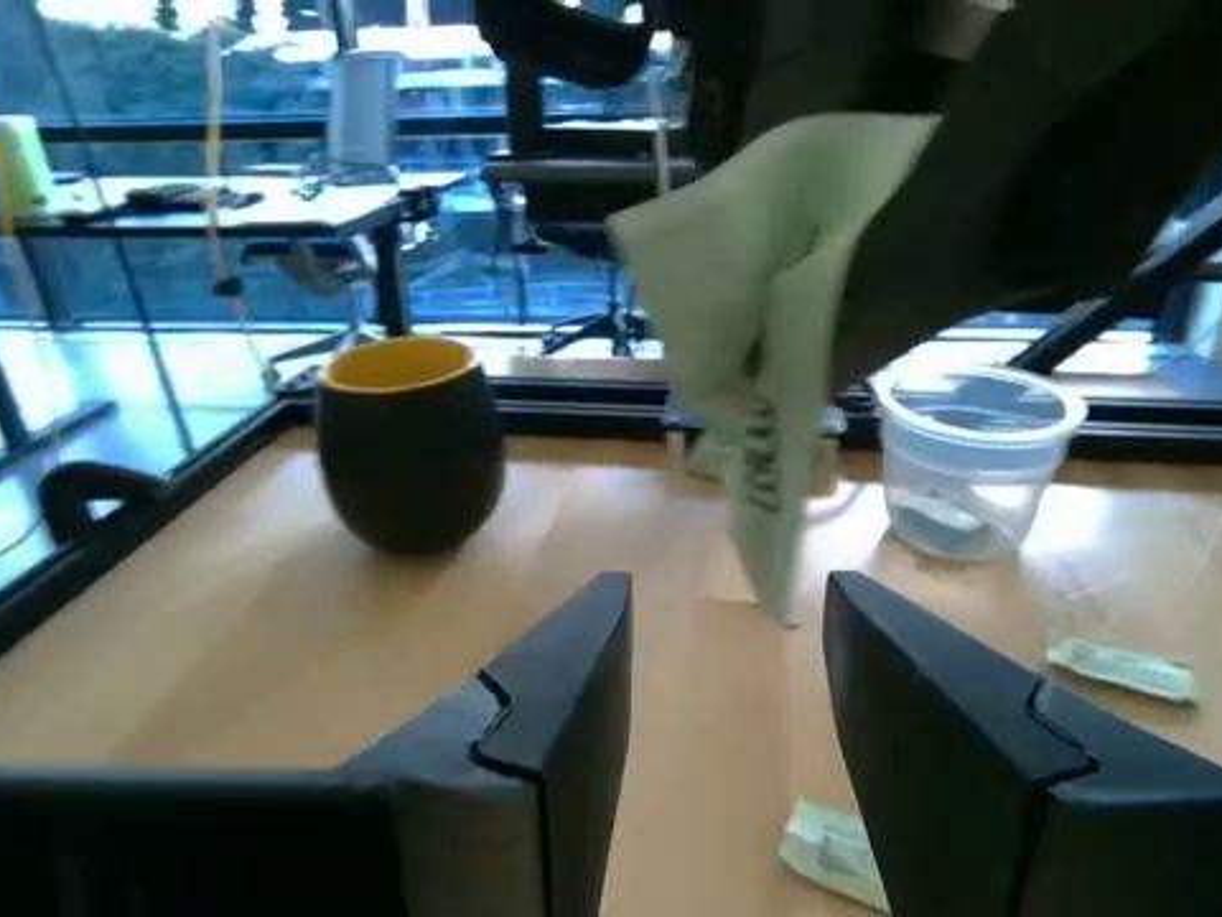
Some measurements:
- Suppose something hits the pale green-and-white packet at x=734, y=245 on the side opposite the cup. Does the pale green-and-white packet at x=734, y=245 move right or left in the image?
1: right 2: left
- 2
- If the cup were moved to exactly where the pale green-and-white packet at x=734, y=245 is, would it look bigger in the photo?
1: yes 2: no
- 1
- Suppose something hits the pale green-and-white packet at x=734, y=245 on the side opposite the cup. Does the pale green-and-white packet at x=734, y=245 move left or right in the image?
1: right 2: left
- 2
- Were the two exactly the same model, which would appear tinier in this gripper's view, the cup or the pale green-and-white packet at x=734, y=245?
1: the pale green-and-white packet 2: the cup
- 2
